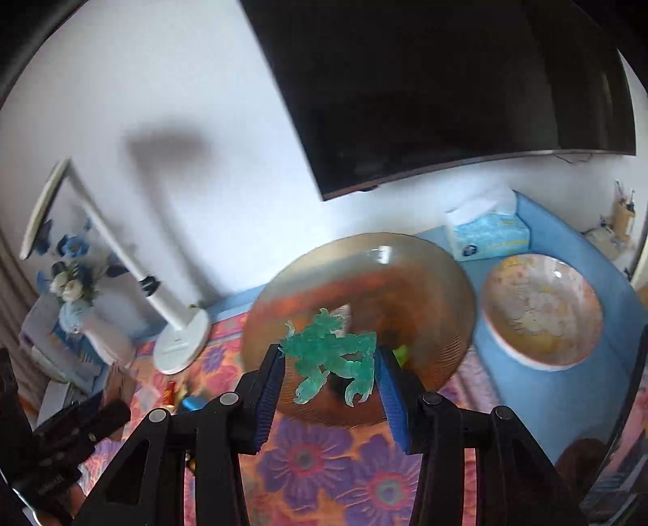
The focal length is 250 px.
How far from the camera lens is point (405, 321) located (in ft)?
0.990

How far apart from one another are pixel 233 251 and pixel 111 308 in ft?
1.444

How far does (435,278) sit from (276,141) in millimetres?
300

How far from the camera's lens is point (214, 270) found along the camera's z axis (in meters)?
0.469

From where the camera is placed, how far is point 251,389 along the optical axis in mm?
85

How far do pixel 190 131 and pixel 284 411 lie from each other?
411 millimetres

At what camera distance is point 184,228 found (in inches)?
15.89

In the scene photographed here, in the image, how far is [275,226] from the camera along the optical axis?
423mm

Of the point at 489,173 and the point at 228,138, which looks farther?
the point at 489,173

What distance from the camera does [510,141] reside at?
0.239 meters

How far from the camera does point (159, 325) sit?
1.748 feet

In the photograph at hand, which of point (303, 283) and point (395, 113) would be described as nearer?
point (395, 113)

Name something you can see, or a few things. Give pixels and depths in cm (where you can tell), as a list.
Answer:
- tissue box (486, 234): 31.8 cm
- pale patterned plate (543, 308)

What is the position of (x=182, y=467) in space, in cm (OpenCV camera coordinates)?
(-4.9, 6.1, 5.7)

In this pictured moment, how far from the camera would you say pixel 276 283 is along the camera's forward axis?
0.350m

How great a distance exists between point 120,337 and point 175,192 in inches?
14.41

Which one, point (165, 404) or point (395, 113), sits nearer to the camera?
point (395, 113)

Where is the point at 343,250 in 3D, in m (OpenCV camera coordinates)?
(0.025, -0.053, 0.366)
